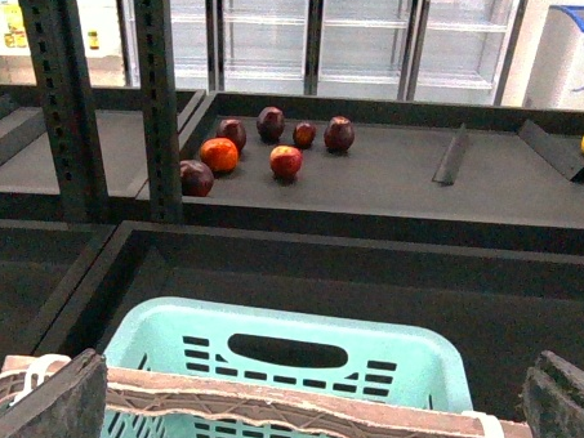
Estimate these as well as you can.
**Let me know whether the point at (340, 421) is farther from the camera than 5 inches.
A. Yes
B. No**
A

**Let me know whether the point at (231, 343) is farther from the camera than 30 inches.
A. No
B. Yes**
A

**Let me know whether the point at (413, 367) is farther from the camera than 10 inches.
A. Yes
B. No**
A

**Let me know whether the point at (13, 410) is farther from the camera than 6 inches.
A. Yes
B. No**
B

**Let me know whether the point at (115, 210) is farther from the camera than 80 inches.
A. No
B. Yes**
A

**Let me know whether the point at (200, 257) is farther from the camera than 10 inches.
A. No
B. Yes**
B

